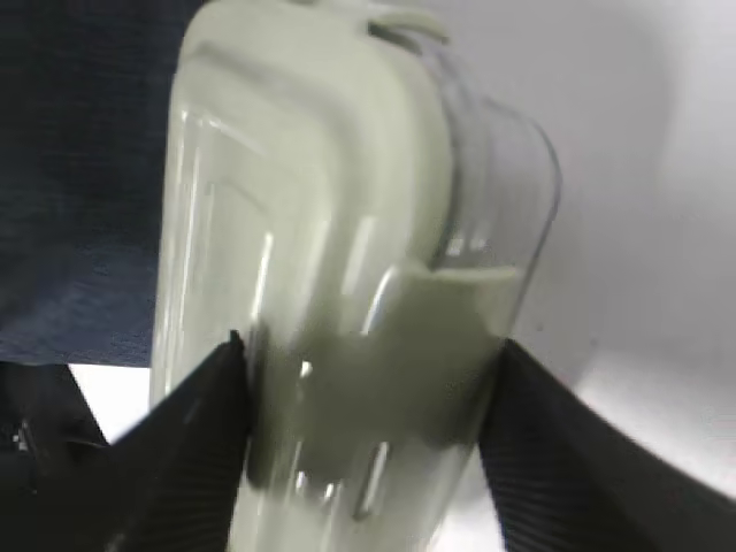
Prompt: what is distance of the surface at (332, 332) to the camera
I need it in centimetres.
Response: I'd estimate 9.1 centimetres.

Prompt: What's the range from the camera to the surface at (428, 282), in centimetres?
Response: 8.4 centimetres.

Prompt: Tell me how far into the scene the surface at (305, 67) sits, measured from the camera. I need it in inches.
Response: I'd estimate 3.6 inches.

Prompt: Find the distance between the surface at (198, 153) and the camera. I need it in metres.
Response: I'd estimate 0.118 metres.

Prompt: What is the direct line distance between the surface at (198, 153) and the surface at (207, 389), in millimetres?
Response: I get 50 millimetres.

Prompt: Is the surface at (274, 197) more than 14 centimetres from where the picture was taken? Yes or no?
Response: No

